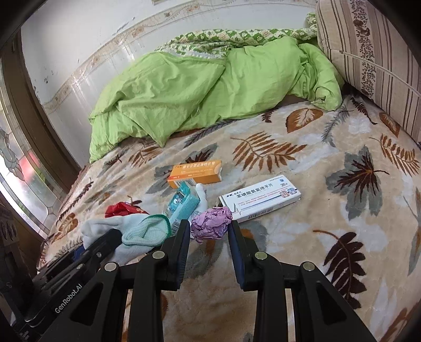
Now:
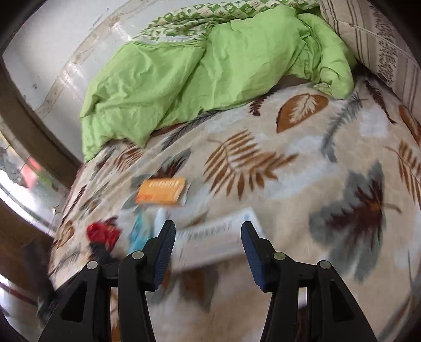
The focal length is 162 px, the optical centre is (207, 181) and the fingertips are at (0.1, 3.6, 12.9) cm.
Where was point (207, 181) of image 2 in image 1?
[238, 164]
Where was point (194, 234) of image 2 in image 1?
[242, 193]
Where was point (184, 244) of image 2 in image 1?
[235, 200]
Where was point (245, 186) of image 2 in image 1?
[273, 164]
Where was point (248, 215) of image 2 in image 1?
[282, 179]
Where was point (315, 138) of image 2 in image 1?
[317, 135]
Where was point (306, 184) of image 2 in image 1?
[317, 160]
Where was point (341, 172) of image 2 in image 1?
[340, 153]
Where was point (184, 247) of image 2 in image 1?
[235, 202]
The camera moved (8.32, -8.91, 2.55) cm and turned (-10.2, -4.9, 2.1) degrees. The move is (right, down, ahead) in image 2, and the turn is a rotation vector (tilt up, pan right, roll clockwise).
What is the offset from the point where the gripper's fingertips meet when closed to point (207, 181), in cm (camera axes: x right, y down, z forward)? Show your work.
Same point in image 1: (238, 164)
Lens distortion: small
Corrected for the turn = (238, 164) rotated by (10.2, 4.9, -2.1) degrees = (253, 132)
Shift in y = 132 − 181 = -49 px
Pixels from centre = 132 − 181 = -49 px
Depth = (focal length × move down − pixels from centre × move ahead) / shift = (162 × (-8.91) − (-49) × 2.55) / (-49) = (-1443.42 − (-124.95)) / (-49) = -1318.47 / (-49) = 26.9 cm
Right of the camera = (x − centre x) × depth / focal length = (207 − 207) × 26.9 / 162 = 0.0 cm
Down from the camera = (y − centre y) × depth / focal length = (181 − 181) × 26.9 / 162 = 0.0 cm
Offset = (right, down, depth) − fingertips = (0.0, 0.0, 26.9) − (0.1, 3.6, 12.9) = (-0.1, -3.6, 14.0) cm
Would the fingertips close on that exact spot? no
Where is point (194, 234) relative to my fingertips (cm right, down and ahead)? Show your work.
Same point in image 1: (242, 193)
Lens distortion: small
Corrected for the turn = (242, 193) rotated by (10.2, 4.9, -2.1) degrees = (257, 162)
Shift in y = 162 − 234 = -72 px
Pixels from centre = 162 − 181 = -19 px
Depth = (focal length × move down − pixels from centre × move ahead) / shift = (162 × (-8.91) − (-19) × 2.55) / (-72) = (-1443.42 − (-48.45)) / (-72) = -1394.97 / (-72) = 19.4 cm
Right of the camera ≈ -1.7 cm
Down from the camera ≈ 6.6 cm
Offset = (right, down, depth) − fingertips = (-1.7, 6.6, 19.4) − (0.1, 3.6, 12.9) = (-1.8, 3.0, 6.5) cm
Would the fingertips close on that exact spot? no
